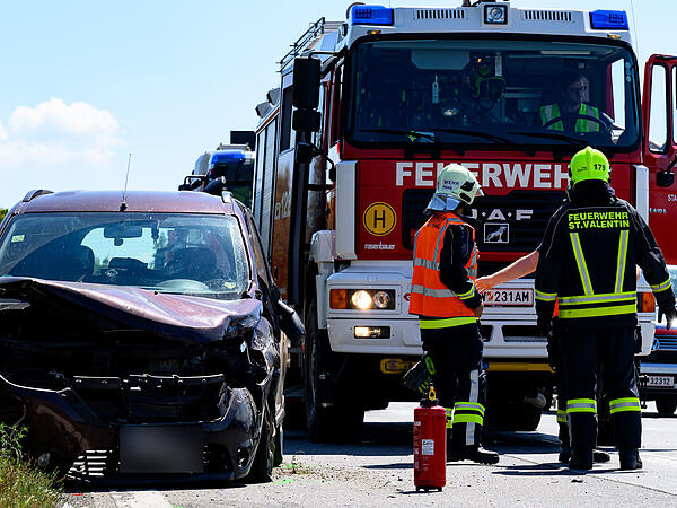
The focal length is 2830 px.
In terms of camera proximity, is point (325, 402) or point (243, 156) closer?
point (325, 402)

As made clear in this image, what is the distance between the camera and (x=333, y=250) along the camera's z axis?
23.3 meters

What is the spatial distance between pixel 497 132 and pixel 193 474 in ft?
27.8

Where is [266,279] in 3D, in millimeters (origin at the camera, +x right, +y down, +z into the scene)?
(-456, 162, 17980)

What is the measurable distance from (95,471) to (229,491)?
0.75 m

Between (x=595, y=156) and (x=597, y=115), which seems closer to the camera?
(x=595, y=156)

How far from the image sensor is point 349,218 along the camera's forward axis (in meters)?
22.6

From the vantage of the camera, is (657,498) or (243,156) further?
(243,156)

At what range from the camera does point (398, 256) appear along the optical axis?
74.7ft

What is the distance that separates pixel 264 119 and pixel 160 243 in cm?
1486

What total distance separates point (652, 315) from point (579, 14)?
2.72 m

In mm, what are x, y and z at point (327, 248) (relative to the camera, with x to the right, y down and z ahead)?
(-89, -42, 23485)

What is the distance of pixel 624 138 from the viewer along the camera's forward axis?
922 inches

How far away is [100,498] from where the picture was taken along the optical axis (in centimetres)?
1433

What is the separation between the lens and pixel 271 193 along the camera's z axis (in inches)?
1178

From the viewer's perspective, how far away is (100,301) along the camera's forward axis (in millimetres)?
14664

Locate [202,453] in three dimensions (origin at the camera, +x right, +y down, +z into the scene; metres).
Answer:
(-0.70, 1.02, 14.48)

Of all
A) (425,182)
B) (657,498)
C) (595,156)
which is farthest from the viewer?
(425,182)

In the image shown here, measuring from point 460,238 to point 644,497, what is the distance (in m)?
4.17

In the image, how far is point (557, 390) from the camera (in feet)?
64.7

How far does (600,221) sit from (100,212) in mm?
3290

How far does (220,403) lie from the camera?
14.6 meters

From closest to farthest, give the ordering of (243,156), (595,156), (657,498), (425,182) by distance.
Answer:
(657,498), (595,156), (425,182), (243,156)
